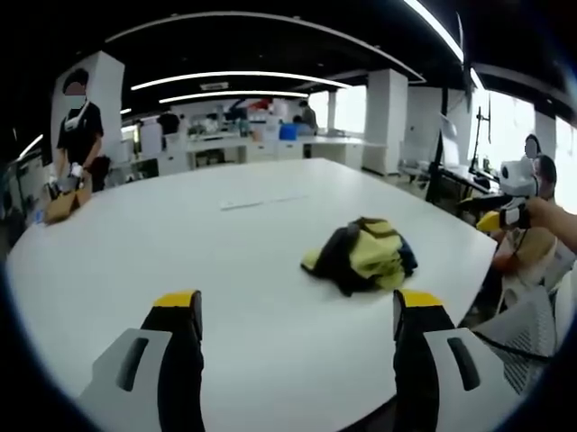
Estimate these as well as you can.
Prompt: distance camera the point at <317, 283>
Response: 30.4 cm

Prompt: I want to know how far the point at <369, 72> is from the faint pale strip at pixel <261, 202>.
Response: 508.0 cm

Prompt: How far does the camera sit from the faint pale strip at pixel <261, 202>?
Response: 60.2 cm

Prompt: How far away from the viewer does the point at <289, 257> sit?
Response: 36.4 cm

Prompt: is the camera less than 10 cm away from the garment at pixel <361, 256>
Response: nope

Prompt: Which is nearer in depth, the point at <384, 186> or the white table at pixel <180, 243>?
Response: the white table at pixel <180, 243>

